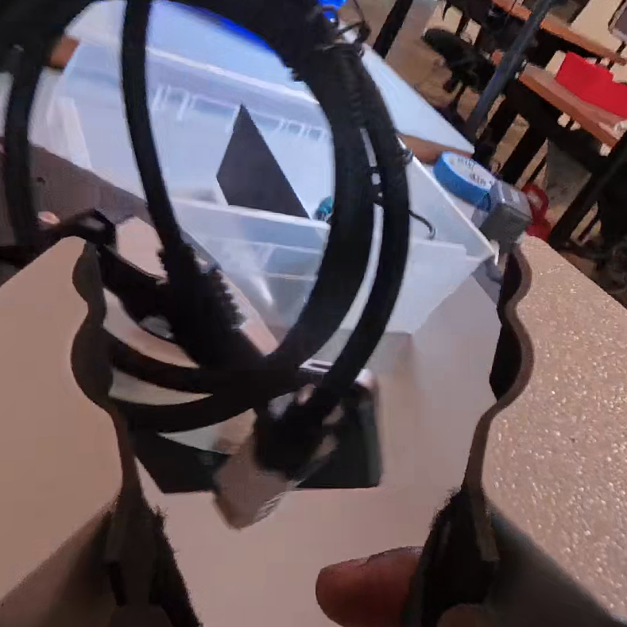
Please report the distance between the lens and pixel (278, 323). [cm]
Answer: about 45.5 centimeters
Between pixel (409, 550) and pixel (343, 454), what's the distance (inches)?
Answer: about 2.2 inches
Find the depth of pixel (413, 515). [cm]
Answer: about 39.4 centimeters
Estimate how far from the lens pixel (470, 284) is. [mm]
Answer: about 670 millimeters
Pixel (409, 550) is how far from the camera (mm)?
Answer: about 151 millimeters
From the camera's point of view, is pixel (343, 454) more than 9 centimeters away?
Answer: yes
